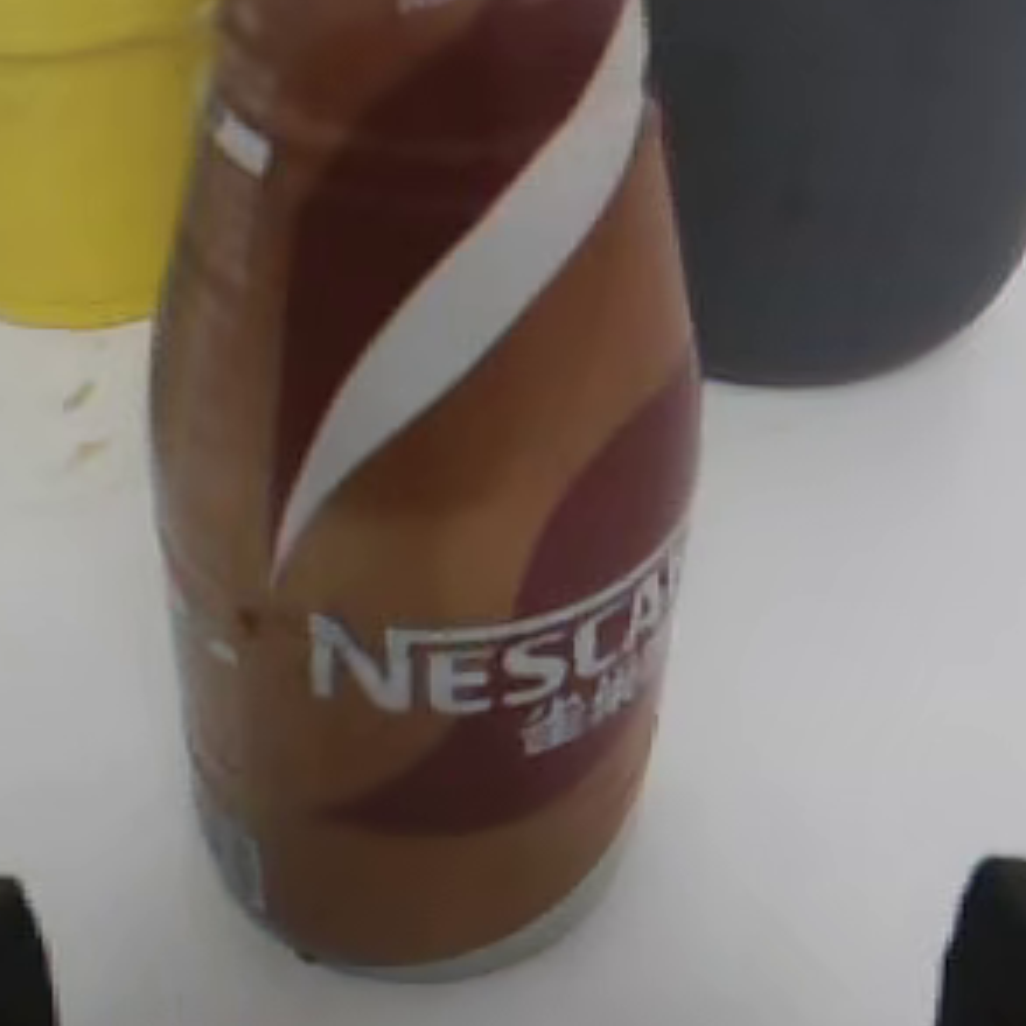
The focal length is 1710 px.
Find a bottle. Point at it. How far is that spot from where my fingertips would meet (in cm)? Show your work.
Where the fingertips would meet: at (509, 1011), depth: about 12.1 cm
Bottle: at (432, 505), depth: about 14.8 cm
Ahead = object depth - fingertip depth = 14.8 - 12.1 = 2.7 cm
Right of the fingertips: about -0.7 cm
Down from the fingertips: about -3.8 cm
Total distance = sqrt(ahead^2 + right^2 + down^2) = sqrt(2.7^2 + (-0.7)^2 + (-3.8)^2) = 4.7 cm
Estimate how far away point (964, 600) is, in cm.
25.1
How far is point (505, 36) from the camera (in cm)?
12.3
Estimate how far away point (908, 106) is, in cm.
24.3
